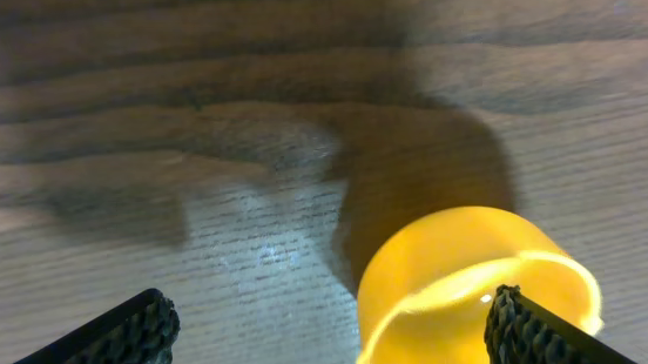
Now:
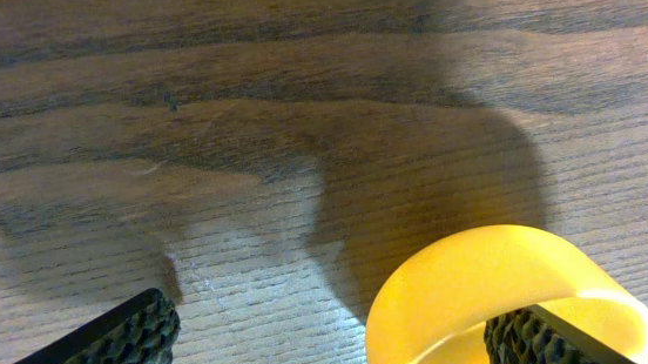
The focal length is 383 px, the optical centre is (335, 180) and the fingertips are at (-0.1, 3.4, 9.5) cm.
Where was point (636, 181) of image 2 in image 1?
[594, 173]
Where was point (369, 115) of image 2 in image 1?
[358, 115]
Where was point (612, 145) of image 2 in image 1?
[569, 141]
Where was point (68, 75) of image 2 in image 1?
[114, 82]
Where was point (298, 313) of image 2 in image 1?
[300, 287]
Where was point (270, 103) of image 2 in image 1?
[277, 105]
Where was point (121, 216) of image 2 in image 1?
[152, 199]
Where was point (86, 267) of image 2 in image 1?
[122, 243]
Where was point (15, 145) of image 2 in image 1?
[70, 138]
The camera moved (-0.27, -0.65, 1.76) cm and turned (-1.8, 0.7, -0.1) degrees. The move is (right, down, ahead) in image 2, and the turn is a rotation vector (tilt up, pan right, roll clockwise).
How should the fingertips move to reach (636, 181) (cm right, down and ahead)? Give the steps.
Same point in image 1: (594, 173)
Lens distortion: small
Corrected for the turn = (594, 173) rotated by (1.8, -0.7, 0.1) degrees = (588, 162)
Disparity in x = 588 - 636 = -48 px
Pixels from centre = 588 - 335 = 253 px
Depth = (focal length * move right - pixels from centre * move ahead) / disparity = (383 * (-0.27) - 253 * 1.76) / (-48) = (-103.41 - 445.28) / (-48) = -548.69 / (-48) = 11.4 cm
Right of the camera = (x - centre x) * depth / focal length = (636 - 335) * 11.4 / 383 = 9.0 cm
Down from the camera = (y - centre y) * depth / focal length = (181 - 180) * 11.4 / 383 = 0.0 cm
Offset = (right, down, depth) - fingertips = (9.0, 0.0, 11.4) - (-0.1, 3.4, 9.5) = (9.1, -3.4, 1.9) cm
Is that point where the fingertips would close? no
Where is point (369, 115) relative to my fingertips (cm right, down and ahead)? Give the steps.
Same point in image 1: (358, 115)
Lens distortion: small
Corrected for the turn = (358, 115) rotated by (1.8, -0.7, 0.1) degrees = (354, 103)
Disparity in x = 354 - 369 = -15 px
Pixels from centre = 354 - 335 = 19 px
Depth = (focal length * move right - pixels from centre * move ahead) / disparity = (383 * (-0.27) - 19 * 1.76) / (-15) = (-103.41 - 33.44) / (-15) = -136.85 / (-15) = 9.1 cm
Right of the camera = (x - centre x) * depth / focal length = (369 - 335) * 9.1 / 383 = 0.8 cm
Down from the camera = (y - centre y) * depth / focal length = (115 - 180) * 9.1 / 383 = -1.5 cm
Offset = (right, down, depth) - fingertips = (0.8, -1.5, 9.1) - (-0.1, 3.4, 9.5) = (0.9, -4.9, -0.4) cm
Is that point where the fingertips would close? no
